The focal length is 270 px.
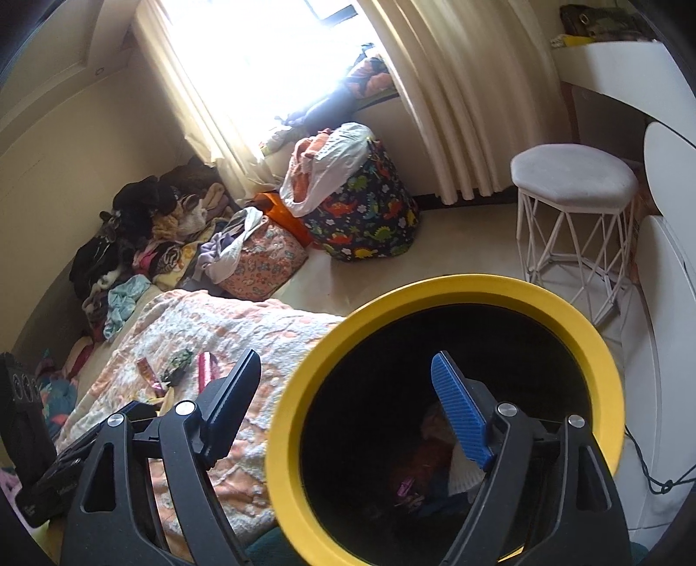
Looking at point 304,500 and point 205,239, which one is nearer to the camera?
point 304,500

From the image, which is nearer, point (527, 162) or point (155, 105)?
point (527, 162)

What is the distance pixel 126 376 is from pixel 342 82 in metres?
1.48

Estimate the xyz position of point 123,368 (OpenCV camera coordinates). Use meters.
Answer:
(-0.630, 0.233, 0.532)

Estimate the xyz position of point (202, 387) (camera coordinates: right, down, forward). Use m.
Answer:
(-0.176, 0.124, 0.277)

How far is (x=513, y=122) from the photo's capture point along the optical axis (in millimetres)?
765

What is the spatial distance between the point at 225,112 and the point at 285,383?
68.55 inches

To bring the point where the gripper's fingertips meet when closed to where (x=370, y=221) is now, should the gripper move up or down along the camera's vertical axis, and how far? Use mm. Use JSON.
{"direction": "up", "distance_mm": 307}

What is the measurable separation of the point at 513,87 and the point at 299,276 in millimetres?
1426

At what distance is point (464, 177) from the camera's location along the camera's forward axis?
101.7 cm

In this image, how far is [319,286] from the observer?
1.34 m

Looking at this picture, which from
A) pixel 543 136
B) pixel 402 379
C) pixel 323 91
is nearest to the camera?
pixel 402 379

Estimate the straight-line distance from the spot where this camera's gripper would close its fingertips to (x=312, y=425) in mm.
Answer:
130

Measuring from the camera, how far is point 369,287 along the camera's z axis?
1.16 meters

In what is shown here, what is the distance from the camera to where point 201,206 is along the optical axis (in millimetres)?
1573

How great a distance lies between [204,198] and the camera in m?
1.61

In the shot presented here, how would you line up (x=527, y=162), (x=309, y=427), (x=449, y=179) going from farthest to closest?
(x=449, y=179) > (x=527, y=162) > (x=309, y=427)

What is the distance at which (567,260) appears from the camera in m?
0.73

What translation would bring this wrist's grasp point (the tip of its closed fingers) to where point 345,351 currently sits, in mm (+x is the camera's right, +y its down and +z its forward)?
(-2, 28, 126)

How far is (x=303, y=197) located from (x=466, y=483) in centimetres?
110.3

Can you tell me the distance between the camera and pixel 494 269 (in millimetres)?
909

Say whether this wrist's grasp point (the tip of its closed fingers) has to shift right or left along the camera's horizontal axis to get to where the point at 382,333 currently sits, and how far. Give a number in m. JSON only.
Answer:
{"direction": "right", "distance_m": 0.035}

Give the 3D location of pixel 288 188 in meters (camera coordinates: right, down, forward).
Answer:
(-0.266, -0.449, 1.158)

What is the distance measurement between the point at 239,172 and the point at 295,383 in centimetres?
170.1

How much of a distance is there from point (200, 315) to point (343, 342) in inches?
14.17

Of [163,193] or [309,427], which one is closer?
[309,427]

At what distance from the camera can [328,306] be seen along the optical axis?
119.5 centimetres
